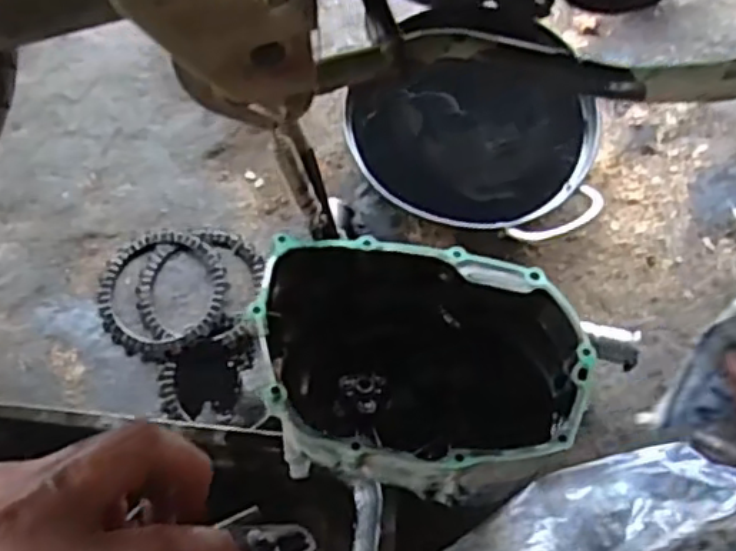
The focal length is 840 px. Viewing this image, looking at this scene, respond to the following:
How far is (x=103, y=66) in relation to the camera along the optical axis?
796 millimetres

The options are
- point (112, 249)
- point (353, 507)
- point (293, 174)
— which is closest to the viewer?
point (293, 174)

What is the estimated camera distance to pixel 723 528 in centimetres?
56.8

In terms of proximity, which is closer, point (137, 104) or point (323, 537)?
point (323, 537)

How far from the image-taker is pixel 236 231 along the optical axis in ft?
2.43

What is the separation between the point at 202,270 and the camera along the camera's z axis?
72.5cm

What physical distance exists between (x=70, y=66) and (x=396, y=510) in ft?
1.71

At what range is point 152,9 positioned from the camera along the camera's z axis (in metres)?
0.39

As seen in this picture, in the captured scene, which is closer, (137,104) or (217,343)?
(217,343)

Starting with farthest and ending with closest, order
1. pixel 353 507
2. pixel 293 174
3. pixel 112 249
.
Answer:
1. pixel 112 249
2. pixel 353 507
3. pixel 293 174

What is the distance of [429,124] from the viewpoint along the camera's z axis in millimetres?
761

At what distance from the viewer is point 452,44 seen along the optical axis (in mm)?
529

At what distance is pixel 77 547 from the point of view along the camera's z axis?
289 millimetres

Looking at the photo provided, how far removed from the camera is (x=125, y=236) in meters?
0.73

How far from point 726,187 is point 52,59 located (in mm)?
642

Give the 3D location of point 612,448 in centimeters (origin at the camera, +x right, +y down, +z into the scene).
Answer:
(19.7, 14.0, 69.4)

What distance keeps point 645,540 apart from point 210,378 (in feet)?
1.15

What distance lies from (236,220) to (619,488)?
38.5cm

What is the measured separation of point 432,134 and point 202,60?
14.20 inches

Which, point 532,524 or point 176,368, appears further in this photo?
point 176,368

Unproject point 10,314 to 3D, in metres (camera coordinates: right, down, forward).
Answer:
(-0.310, 0.034, 0.708)

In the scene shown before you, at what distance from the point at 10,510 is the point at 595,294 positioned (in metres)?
0.55

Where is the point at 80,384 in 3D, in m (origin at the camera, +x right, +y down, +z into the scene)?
(-0.241, 0.092, 0.689)
